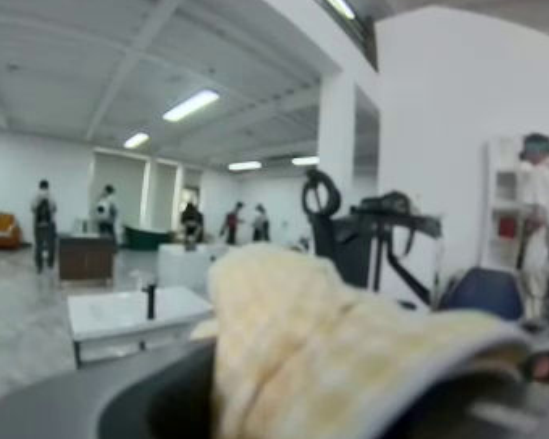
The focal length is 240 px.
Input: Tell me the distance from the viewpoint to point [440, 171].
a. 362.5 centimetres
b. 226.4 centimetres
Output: b
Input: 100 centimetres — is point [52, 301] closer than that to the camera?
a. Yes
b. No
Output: b
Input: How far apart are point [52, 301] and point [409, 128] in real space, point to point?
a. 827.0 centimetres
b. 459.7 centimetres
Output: b
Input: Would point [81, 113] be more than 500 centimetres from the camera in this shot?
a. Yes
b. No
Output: b
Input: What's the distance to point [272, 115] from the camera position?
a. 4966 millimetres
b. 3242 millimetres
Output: b
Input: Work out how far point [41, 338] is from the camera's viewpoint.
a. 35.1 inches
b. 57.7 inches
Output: b
